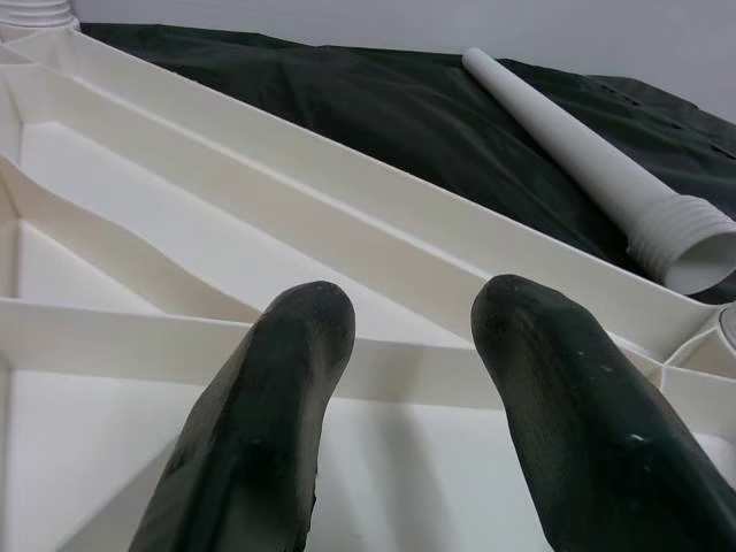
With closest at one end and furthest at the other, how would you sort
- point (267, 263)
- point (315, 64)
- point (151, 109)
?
point (267, 263)
point (151, 109)
point (315, 64)

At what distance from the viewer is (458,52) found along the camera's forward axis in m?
0.558

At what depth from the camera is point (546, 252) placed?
22.4 centimetres

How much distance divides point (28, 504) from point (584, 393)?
0.133m

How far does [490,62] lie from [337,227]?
37.6 cm

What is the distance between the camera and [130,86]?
30.7cm

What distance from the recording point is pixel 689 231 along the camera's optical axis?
0.253m

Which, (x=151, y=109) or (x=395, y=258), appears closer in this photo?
(x=395, y=258)

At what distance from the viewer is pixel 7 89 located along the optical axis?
0.924 ft

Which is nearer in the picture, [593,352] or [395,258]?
[593,352]

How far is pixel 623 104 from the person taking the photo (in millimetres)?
530

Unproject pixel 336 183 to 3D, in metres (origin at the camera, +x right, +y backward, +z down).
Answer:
(-0.020, -0.259, -0.052)

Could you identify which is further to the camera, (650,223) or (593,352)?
(650,223)

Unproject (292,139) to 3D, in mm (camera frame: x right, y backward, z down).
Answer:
(-46, -270, -79)

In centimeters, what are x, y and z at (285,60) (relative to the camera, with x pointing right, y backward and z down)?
(-7.8, -42.0, -19.6)

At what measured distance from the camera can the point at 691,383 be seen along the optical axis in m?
0.179

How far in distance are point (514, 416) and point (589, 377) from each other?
0.072 feet

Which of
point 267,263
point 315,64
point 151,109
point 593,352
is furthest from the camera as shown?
point 315,64

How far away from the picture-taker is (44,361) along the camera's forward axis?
0.142 m

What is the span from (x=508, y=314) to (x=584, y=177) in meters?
0.286

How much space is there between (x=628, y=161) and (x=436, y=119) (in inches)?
5.80

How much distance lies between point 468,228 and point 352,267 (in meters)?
0.063

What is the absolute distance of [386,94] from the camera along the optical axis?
40.1 centimetres
